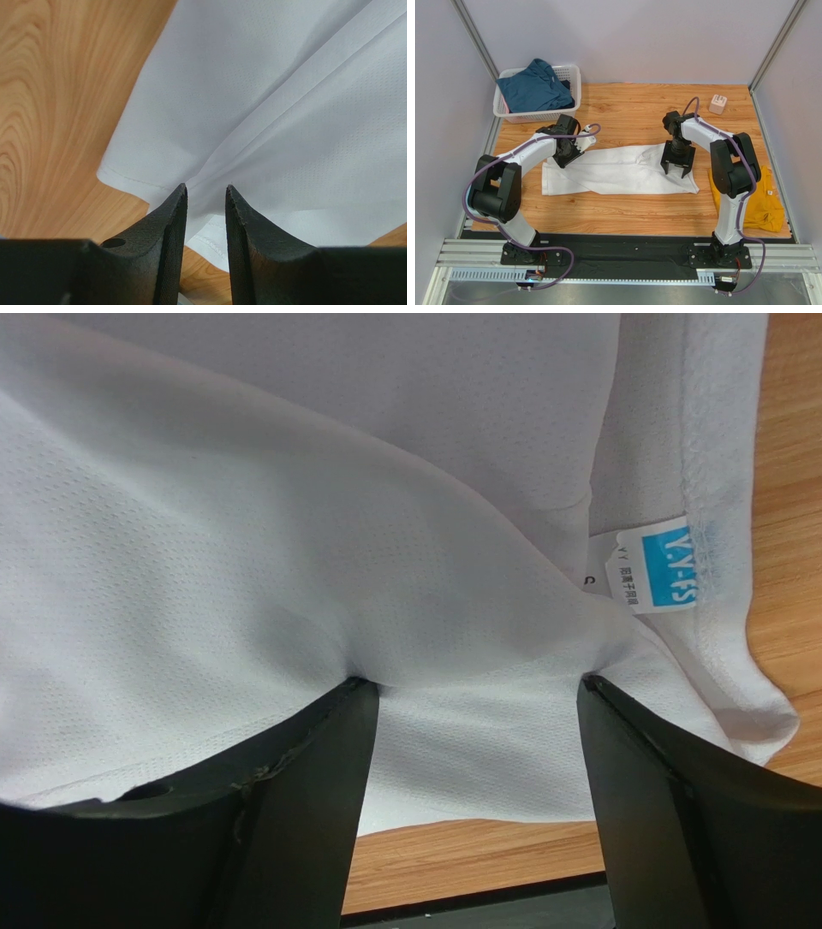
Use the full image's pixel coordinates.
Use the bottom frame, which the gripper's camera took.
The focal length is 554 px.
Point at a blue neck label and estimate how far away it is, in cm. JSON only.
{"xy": [669, 566], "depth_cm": 12.5}
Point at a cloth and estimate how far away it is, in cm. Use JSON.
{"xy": [254, 544], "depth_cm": 11.5}
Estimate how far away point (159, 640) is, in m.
0.132
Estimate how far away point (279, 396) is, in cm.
9.1
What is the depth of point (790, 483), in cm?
11.2
